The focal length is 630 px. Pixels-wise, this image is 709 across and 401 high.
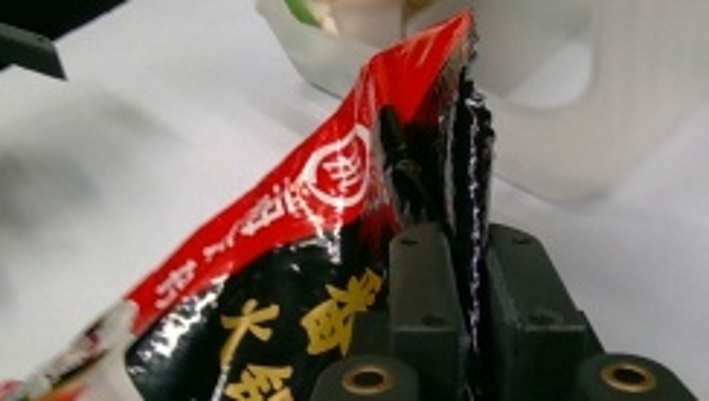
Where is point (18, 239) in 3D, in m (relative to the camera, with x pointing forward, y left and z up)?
(0.361, 0.183, -0.022)

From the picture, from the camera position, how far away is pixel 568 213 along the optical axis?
23.5 centimetres

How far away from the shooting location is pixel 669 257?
0.20m

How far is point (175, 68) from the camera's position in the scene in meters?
0.46

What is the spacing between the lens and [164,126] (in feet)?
1.31

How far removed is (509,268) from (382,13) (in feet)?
0.77

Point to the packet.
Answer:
(274, 306)

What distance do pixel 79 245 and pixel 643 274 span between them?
0.27 m

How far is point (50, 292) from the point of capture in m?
0.32

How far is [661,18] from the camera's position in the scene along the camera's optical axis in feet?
0.66

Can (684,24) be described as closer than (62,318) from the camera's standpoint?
Yes

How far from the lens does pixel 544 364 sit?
73 millimetres

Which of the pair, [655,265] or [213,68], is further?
[213,68]

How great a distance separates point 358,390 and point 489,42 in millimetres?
251

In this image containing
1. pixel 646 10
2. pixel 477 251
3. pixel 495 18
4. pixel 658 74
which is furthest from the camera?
pixel 495 18

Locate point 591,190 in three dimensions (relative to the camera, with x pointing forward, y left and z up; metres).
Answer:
(0.233, -0.090, 0.004)

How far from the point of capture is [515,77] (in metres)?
0.30

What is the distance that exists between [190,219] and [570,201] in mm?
182
